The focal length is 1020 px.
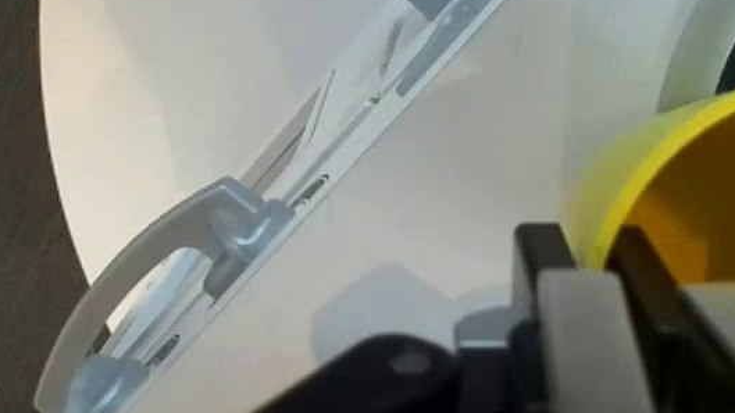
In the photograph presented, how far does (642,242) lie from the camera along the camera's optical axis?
0.531ft

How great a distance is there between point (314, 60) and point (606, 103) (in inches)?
17.79

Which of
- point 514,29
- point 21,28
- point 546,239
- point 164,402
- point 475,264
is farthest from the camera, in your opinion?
point 21,28

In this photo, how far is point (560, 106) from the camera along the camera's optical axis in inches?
9.01

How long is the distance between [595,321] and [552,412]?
0.030m

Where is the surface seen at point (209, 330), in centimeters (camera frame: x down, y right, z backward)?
(3.1, -4.0, -25.9)

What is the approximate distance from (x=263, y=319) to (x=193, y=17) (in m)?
0.448

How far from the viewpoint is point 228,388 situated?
264 millimetres

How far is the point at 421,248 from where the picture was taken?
245mm

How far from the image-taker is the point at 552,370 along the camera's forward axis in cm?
11.5

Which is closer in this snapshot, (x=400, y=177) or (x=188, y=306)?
(x=400, y=177)

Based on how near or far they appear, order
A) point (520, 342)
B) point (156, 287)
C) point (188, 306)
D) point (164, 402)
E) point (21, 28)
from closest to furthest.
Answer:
1. point (520, 342)
2. point (164, 402)
3. point (188, 306)
4. point (156, 287)
5. point (21, 28)

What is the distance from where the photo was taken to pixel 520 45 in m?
0.225

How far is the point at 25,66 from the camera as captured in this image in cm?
144.1

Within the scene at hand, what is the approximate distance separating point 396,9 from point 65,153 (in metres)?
0.308

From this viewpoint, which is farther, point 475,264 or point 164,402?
point 164,402

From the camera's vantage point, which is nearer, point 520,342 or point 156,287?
point 520,342

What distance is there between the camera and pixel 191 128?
2.282 feet

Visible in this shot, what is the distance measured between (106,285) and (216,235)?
107 mm

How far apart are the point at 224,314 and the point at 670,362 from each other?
14.2 centimetres

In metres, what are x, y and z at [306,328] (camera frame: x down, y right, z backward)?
(0.030, -0.015, -0.256)

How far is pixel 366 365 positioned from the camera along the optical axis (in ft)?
0.383

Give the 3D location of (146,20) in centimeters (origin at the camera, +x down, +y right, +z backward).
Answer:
(-12.4, -14.6, -67.3)
